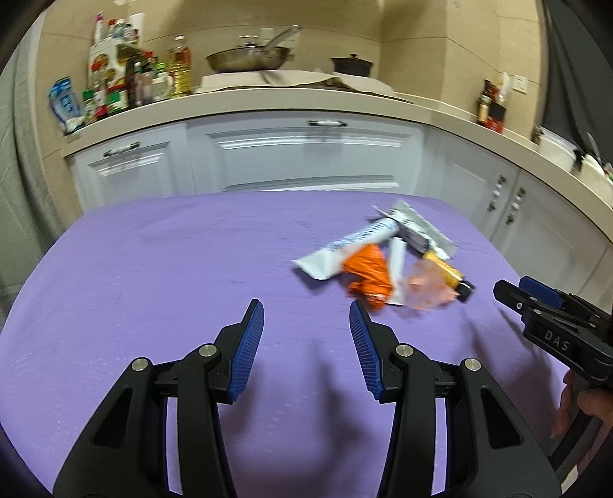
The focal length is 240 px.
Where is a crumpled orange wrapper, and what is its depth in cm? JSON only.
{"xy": [368, 272], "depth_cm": 20.6}
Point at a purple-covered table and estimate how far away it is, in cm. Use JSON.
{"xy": [153, 268], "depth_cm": 23.3}
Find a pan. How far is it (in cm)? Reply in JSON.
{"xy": [245, 58], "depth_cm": 57.9}
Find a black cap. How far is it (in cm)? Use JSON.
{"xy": [465, 290], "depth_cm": 21.1}
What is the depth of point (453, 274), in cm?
21.8
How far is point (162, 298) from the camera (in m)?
0.203
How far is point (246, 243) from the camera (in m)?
0.280
